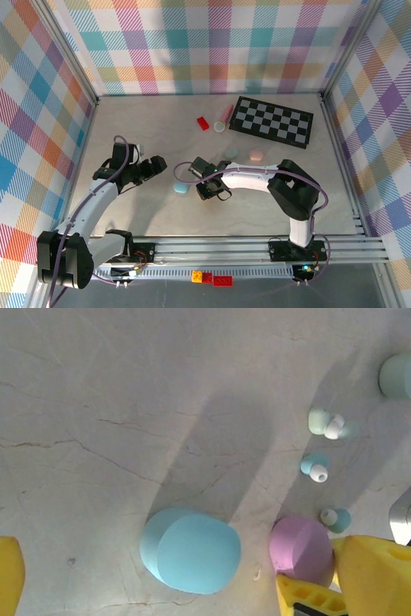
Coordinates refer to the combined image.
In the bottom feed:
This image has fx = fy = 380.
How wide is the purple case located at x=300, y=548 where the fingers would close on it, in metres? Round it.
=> I'd put it at 0.04 metres.
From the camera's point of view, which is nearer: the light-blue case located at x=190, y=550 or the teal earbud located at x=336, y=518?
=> Going with the light-blue case.
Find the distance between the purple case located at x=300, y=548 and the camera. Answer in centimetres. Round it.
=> Approximately 25 centimetres.
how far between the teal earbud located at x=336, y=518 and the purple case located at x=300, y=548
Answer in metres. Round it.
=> My estimate is 0.06 metres.
